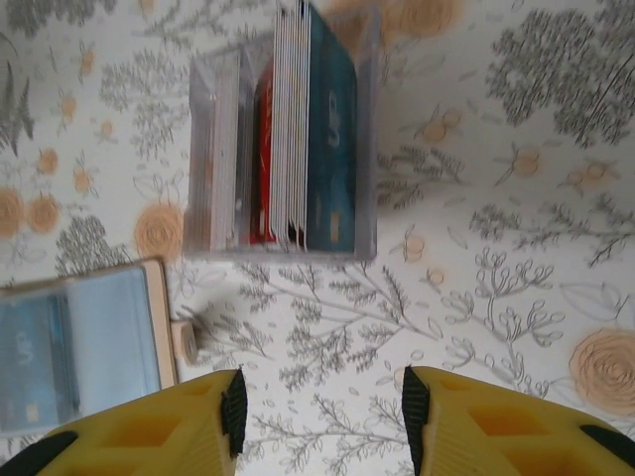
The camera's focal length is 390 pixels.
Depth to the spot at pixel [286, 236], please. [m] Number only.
0.138
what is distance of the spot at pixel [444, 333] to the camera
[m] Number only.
0.197
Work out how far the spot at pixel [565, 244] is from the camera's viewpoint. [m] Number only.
0.183
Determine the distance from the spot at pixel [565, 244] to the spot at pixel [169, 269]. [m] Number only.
0.224
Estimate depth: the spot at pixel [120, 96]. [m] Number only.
0.268
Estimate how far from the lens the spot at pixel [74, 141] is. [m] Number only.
0.279
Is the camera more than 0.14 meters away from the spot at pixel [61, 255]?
Yes.
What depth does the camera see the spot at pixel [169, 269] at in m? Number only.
0.248
